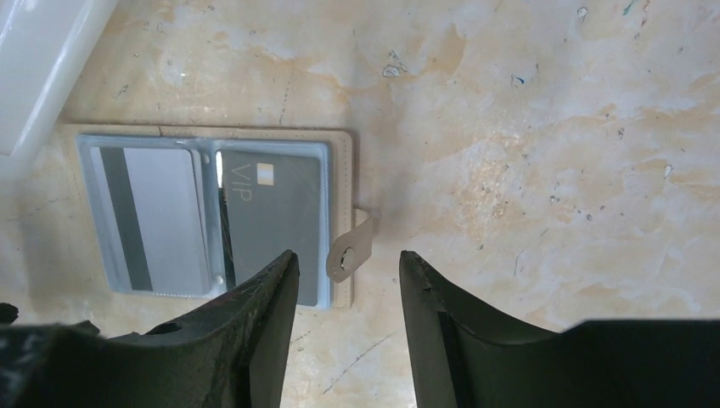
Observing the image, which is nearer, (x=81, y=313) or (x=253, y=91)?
(x=253, y=91)

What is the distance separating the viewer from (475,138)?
0.178m

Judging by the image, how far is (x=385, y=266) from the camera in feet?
0.675

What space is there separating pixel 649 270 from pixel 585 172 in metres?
0.066

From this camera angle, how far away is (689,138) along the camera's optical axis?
16.7 centimetres

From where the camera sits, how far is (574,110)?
16.8 centimetres

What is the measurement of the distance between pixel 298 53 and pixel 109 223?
0.460 feet

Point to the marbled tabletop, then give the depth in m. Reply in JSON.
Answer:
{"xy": [552, 170], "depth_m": 0.178}

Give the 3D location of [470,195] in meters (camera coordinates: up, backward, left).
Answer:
(0.005, -0.187, -0.056)

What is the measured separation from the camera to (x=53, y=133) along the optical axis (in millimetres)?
202

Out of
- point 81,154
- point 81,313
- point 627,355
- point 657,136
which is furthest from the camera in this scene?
point 81,313

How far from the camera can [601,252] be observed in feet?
0.621

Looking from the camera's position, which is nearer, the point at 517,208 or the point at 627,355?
the point at 627,355

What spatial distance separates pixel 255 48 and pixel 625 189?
192mm

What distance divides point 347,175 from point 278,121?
0.146 feet

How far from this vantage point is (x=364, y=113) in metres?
0.180

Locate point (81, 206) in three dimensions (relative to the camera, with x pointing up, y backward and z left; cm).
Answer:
(0.0, -21.5, 16.6)

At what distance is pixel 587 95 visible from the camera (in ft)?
0.544
